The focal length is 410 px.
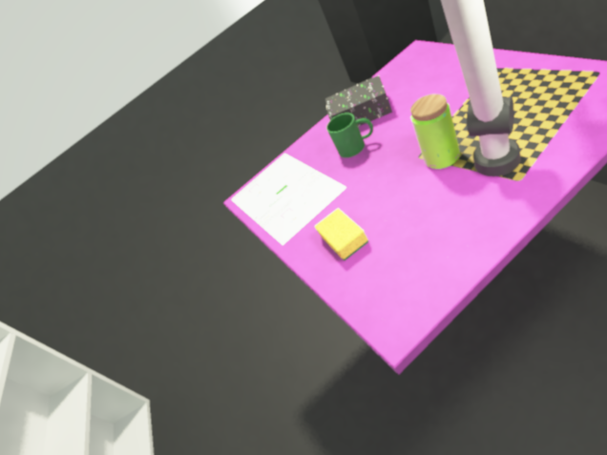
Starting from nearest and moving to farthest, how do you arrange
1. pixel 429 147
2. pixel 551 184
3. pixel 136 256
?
pixel 551 184, pixel 429 147, pixel 136 256

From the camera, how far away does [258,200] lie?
3.672 feet

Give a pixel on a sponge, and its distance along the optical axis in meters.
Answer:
[342,234], 0.848 meters

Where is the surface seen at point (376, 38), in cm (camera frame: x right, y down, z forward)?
(41.2, -106.8, 231.1)

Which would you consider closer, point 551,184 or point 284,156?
point 551,184

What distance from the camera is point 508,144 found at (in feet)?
2.60

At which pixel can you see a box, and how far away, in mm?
[361, 101], 1096 mm

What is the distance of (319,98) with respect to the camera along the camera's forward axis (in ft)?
9.12

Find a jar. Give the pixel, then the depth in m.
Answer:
(435, 131), 0.822 m

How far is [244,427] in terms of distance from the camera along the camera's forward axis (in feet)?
4.79

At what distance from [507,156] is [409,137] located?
0.886 ft

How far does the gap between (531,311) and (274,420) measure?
0.93 m

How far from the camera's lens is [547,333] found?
123.4 centimetres

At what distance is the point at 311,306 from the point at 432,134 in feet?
3.34

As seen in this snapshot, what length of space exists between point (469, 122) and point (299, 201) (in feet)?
1.46

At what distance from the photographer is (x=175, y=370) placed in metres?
1.77

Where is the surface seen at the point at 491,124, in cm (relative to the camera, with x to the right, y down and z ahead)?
(33.9, -18.7, 74.0)

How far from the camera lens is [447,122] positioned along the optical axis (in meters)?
0.82

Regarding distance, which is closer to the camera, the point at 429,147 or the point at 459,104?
the point at 429,147

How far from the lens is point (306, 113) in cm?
272.7
